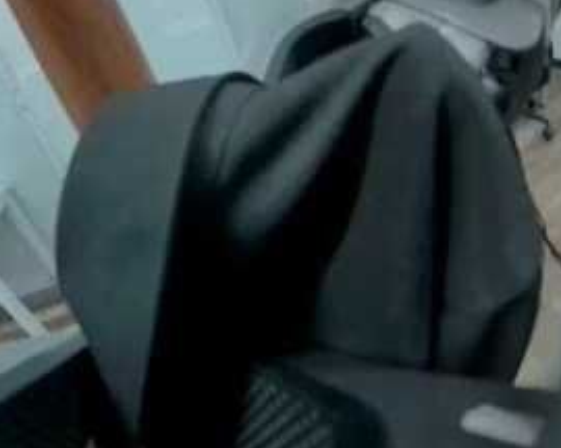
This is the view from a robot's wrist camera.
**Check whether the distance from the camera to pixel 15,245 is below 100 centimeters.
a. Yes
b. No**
b

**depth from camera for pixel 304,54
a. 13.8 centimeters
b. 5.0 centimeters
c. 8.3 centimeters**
a

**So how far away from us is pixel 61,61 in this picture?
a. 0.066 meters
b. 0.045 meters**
a

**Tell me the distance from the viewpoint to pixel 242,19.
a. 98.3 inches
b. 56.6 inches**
b

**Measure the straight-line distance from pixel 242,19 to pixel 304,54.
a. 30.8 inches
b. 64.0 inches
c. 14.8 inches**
b

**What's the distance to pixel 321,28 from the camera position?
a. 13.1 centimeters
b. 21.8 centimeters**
a

